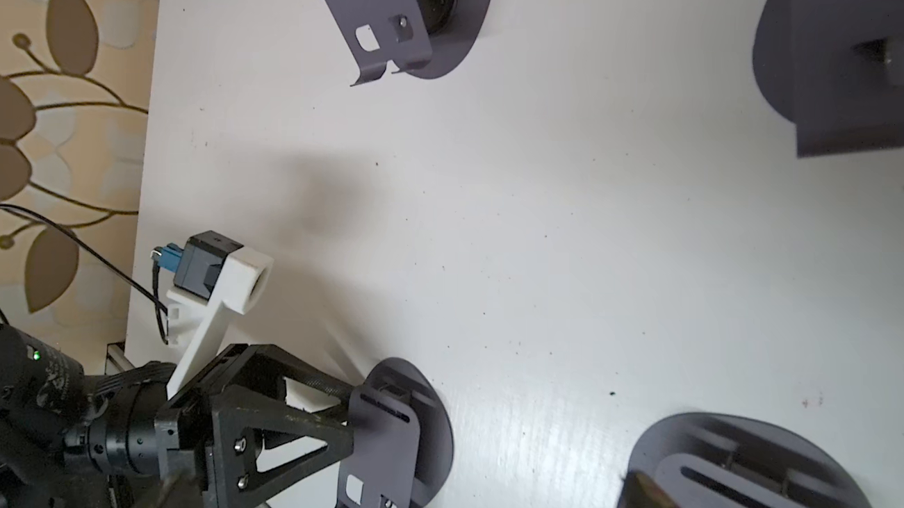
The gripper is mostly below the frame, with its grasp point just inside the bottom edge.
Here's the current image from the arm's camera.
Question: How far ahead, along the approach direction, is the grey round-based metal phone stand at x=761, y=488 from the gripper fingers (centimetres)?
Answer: 5.0 centimetres from the fingertips.

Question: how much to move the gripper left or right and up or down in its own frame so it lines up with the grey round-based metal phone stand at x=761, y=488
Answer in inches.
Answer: It's 5.0 inches to the right and 2.4 inches down.

